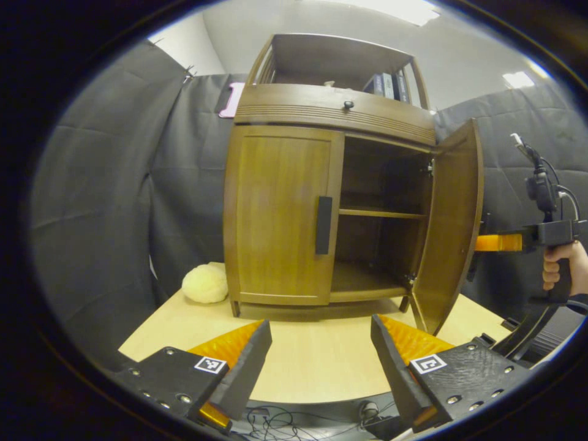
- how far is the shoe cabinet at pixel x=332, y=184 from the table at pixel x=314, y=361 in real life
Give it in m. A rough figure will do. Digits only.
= 0.53
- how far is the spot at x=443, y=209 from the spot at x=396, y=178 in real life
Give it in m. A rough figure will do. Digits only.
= 0.34
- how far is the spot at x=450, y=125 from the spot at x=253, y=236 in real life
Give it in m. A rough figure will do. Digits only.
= 1.49
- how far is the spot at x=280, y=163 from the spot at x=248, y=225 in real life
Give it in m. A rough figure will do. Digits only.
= 0.19
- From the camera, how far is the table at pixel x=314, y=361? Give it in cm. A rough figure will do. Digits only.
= 38
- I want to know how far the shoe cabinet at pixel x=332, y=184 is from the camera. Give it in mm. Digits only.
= 470
